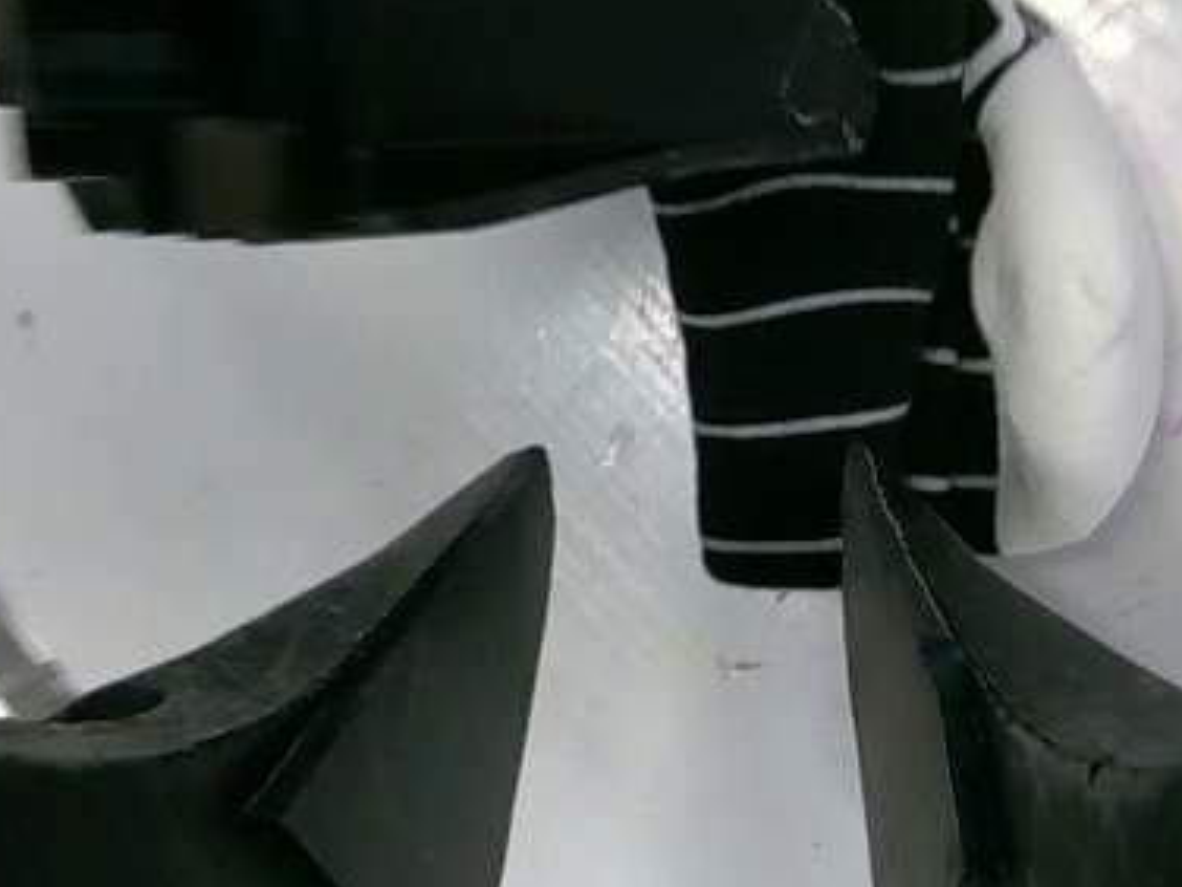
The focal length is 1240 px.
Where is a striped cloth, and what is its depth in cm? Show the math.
Pixel: (818, 278)
Endpoints: (668, 252), (970, 263)
Size in pixels = √((970 − 668)² + (263 − 252)²) = 302 px
Physical size ≈ 4.2 cm
Depth = focal length × physical size ÷ size in pixels = 1240 × 4.2 ÷ 302 = 17.2 cm
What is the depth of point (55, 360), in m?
0.246
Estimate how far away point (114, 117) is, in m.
0.086
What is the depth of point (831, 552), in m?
0.175
